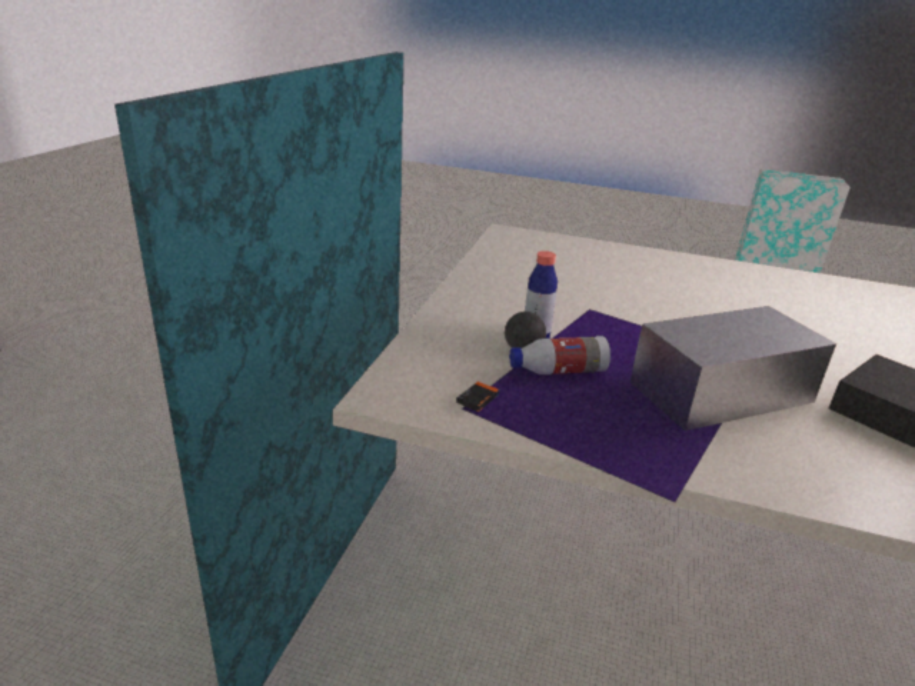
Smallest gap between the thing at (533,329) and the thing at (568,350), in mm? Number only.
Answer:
8
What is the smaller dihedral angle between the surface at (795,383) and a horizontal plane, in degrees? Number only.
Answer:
90
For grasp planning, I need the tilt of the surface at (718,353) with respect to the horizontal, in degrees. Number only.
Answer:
0
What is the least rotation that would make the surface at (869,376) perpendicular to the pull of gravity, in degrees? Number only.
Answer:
0
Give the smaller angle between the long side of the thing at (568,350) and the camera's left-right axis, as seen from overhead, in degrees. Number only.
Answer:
11
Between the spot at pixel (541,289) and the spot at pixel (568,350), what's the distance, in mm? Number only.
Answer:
125
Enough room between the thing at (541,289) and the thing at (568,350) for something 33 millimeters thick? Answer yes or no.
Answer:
Yes.
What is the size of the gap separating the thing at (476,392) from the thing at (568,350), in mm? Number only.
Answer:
54
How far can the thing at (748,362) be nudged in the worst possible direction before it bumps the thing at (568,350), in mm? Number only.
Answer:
35
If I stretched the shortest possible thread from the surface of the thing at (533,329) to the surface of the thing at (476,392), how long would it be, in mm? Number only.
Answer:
107
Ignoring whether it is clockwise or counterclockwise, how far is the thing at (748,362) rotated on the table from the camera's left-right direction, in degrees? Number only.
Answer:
22
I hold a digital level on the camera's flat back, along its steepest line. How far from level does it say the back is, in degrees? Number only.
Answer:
62
